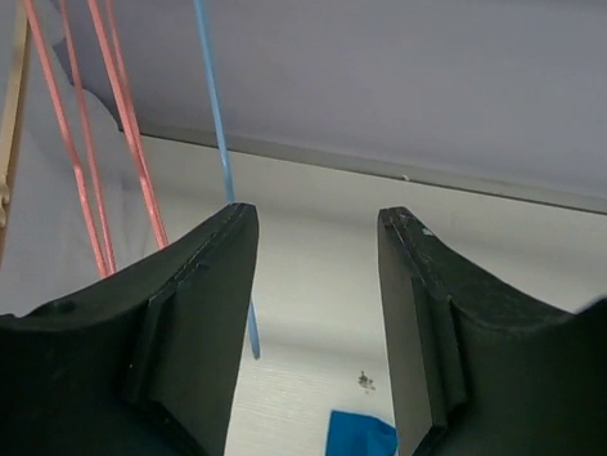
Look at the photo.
### Tell me whether the cloth located at 358,436 sits left of the fingers. Return a boolean.
False

### After going 0.03m forward, am I still short of the cloth located at 358,436? Return a boolean.
False

